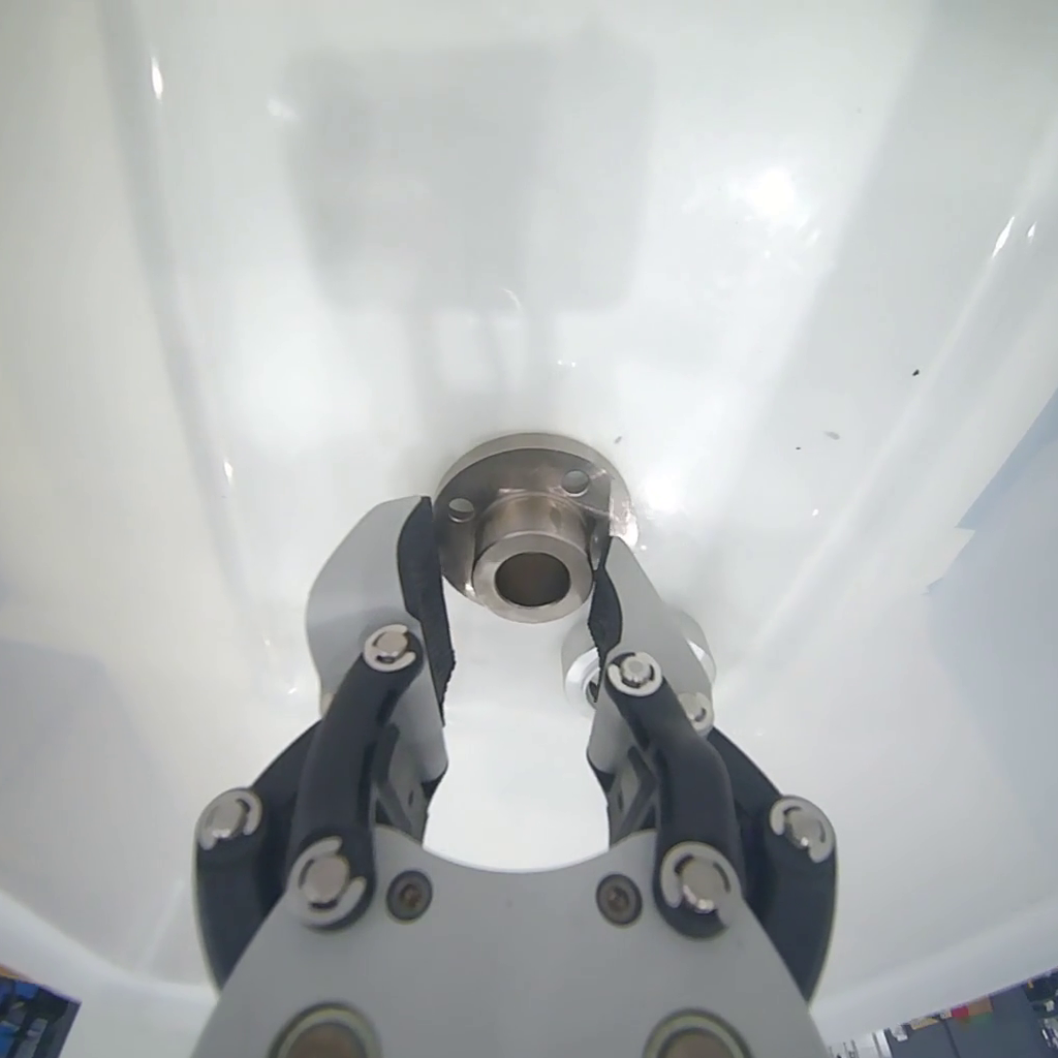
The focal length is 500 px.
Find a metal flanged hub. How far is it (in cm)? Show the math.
Position in the image: (531, 559)
Opposite edges: (469, 597), (585, 446)
Size in the image = sqrt((585 - 469)^2 + (597 - 446)^2) = 190 px
Actual size ≈ 4.8 cm
Distance from the camera = focal length * actual size / size in the image = 500 * 4.8 / 190 = 12.6 cm
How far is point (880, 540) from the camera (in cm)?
14.2
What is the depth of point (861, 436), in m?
0.12
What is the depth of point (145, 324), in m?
0.11
